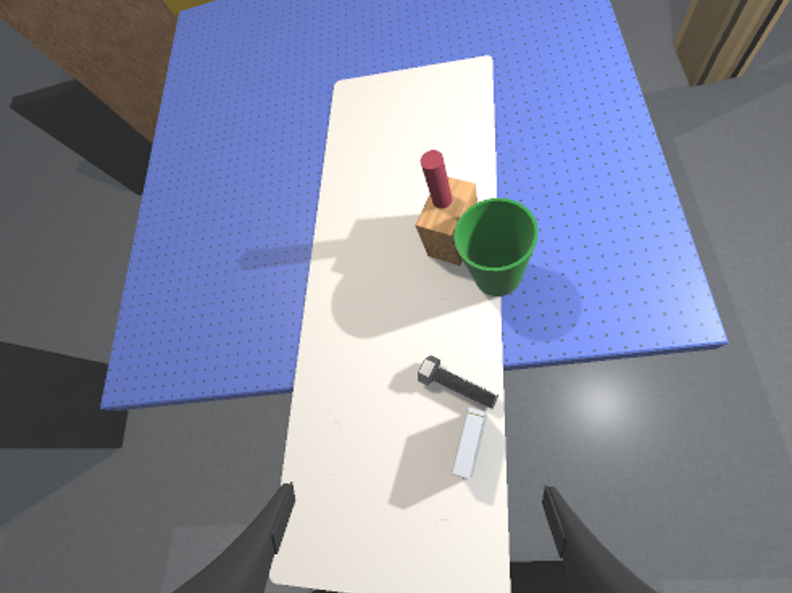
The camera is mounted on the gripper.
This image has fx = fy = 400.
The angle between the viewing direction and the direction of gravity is 26°.
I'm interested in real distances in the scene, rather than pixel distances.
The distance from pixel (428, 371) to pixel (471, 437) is 7.5 centimeters.
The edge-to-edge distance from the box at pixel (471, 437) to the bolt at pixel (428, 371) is 0.6 centimeters.
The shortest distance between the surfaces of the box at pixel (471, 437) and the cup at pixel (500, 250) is 11.4 centimeters.
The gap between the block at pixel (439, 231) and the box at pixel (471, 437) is 15.5 centimeters.
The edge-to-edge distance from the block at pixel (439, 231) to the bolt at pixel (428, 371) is 10.5 centimeters.
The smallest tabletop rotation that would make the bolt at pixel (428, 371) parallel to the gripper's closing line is 27°.
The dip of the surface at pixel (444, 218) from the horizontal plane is 0°.
